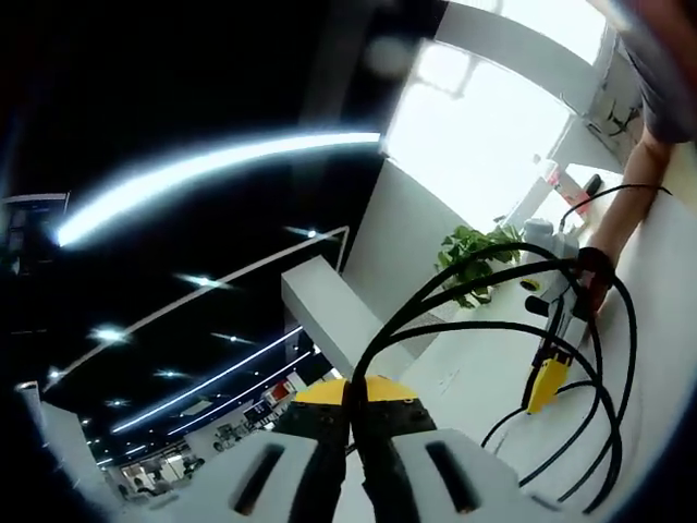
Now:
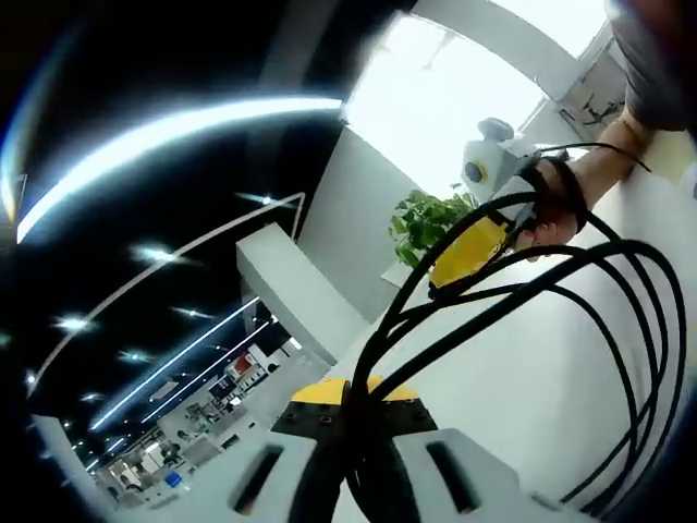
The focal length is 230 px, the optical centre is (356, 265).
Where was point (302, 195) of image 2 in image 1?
[346, 229]
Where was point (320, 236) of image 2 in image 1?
[365, 270]
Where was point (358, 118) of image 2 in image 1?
[398, 151]
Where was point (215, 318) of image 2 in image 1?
[256, 345]
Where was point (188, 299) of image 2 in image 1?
[230, 325]
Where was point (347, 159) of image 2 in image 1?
[390, 192]
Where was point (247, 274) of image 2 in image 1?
[291, 304]
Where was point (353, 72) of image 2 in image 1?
[388, 105]
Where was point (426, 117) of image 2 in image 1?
[463, 146]
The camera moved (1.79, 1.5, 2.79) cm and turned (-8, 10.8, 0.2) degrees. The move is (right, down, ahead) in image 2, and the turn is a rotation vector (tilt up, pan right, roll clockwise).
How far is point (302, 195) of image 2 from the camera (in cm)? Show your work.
Same point in image 1: (346, 229)
Lens distortion: small
With the camera's turn undone = (346, 229) rotated by (8, -10.8, -0.2) degrees = (300, 194)
Disparity in x = 300 − 302 = -2 px, too small to triangulate
Depth by eye ≈ 345.0 cm
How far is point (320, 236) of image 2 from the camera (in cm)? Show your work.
Same point in image 1: (365, 270)
Lens distortion: small
With the camera's turn undone = (365, 270) rotated by (8, -10.8, -0.2) degrees = (321, 238)
Disparity in y = 238 − 236 = 2 px, too small to triangulate
Depth by eye ≈ 397.3 cm
